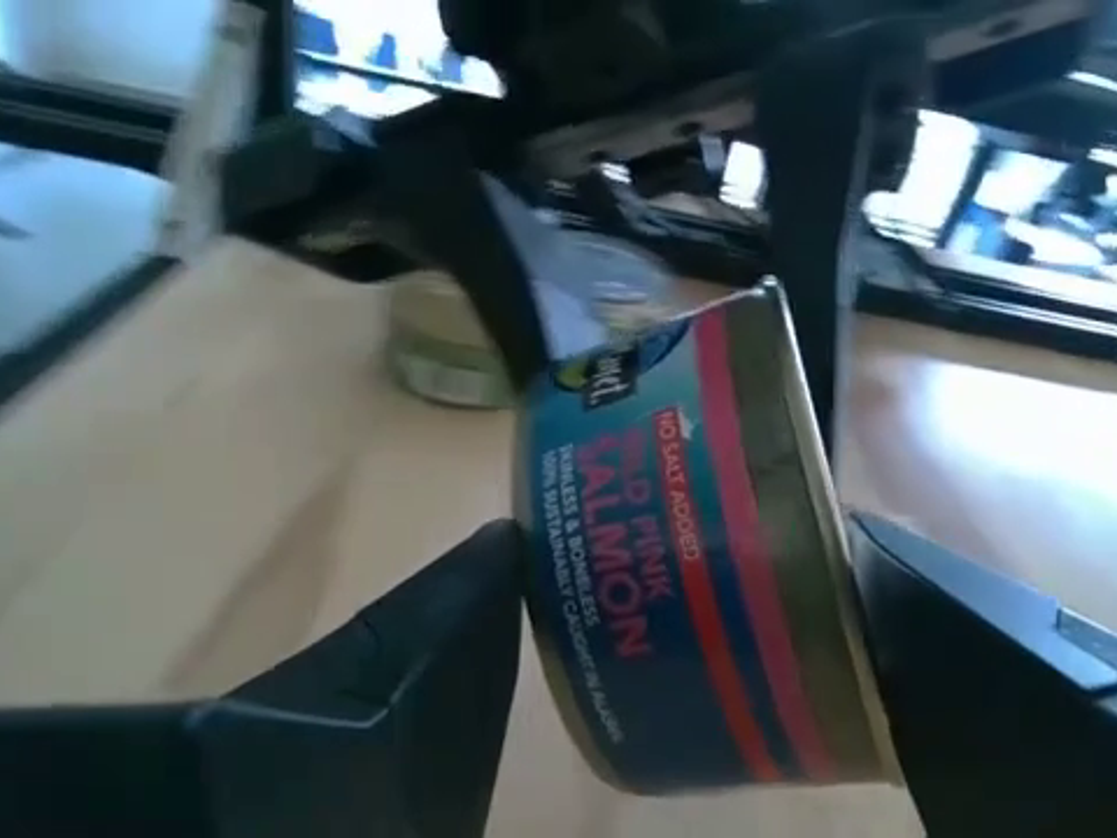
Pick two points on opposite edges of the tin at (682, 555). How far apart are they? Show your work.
Physical size ≈ 6.3 cm
Opposite edges: (634, 335), (734, 785)
Size in pixels = √((734 - 634)² + (785 - 335)²) = 461 px
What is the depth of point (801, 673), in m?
0.092
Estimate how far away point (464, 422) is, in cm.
29.9
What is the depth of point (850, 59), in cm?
12.7
